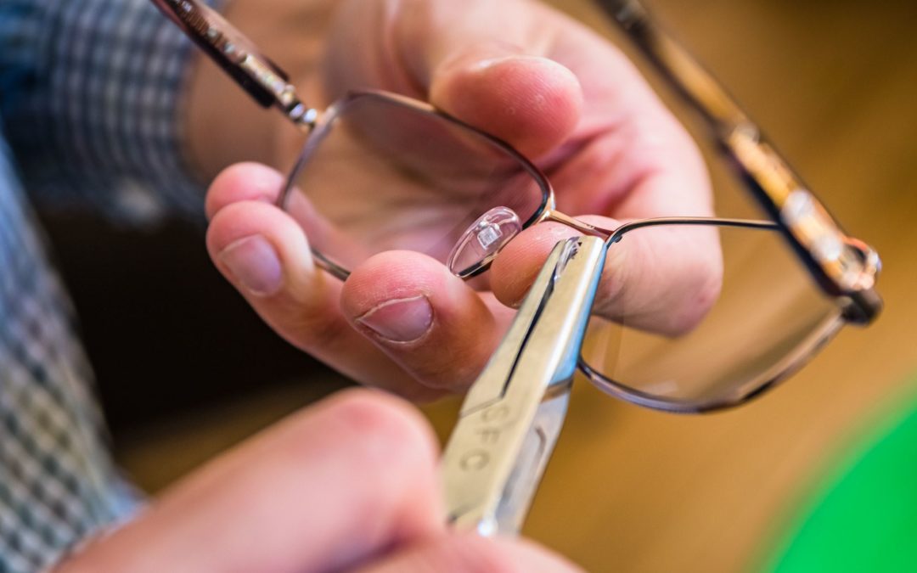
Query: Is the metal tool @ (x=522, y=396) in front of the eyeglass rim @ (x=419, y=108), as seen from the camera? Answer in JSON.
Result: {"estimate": true}
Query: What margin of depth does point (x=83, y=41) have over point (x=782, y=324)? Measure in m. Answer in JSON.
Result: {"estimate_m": 0.079}
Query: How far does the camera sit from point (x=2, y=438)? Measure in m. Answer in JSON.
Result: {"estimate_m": 0.327}
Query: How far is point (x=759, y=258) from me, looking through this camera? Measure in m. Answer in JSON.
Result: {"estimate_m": 0.288}
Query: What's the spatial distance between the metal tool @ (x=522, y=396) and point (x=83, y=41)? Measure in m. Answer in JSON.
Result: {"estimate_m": 0.226}
